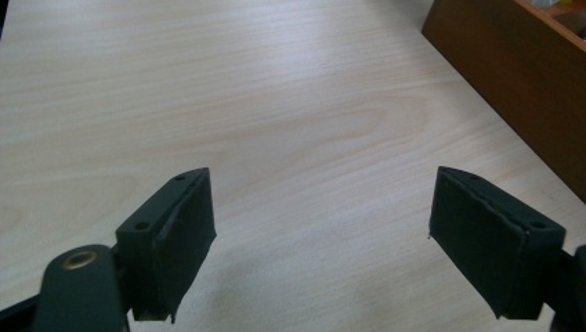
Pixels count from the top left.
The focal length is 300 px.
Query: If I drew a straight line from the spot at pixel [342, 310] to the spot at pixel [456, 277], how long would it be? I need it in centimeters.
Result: about 5.3 centimeters
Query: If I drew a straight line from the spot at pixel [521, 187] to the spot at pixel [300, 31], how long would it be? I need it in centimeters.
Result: about 16.8 centimeters
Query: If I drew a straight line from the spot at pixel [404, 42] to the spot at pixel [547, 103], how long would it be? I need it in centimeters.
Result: about 9.9 centimeters
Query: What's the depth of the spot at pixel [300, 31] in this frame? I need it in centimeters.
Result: about 21.6 centimeters
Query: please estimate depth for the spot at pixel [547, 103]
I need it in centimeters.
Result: about 15.5 centimeters
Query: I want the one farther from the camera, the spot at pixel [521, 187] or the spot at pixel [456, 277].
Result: the spot at pixel [521, 187]
